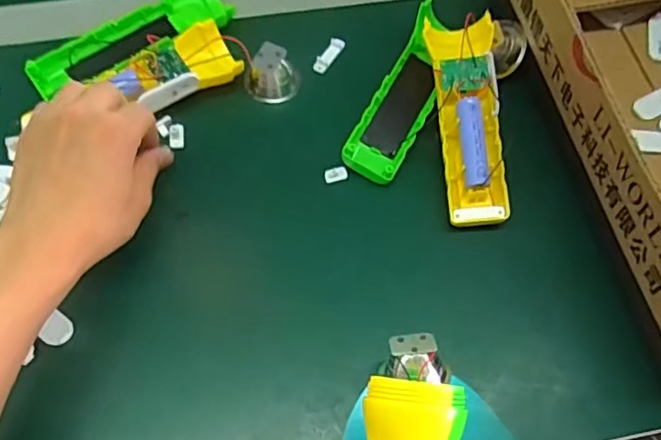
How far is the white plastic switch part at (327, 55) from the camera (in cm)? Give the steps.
Endpoints: (341, 39), (315, 72)
Real size: about 3.4 cm
Apparent size = sqrt((341 - 315)^2 + (72 - 39)^2) = 42 px
Focal length: about 570 px
Depth = focal length * real size / apparent size = 570 * 3.4 / 42 = 46.1 cm
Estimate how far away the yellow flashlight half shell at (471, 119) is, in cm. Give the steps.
Endpoints: (458, 29), (478, 226)
Real size: about 14.3 cm
Apparent size = sqrt((478 - 458)^2 + (226 - 29)^2) = 198 px
Depth = focal length * real size / apparent size = 570 * 14.3 / 198 = 41.2 cm
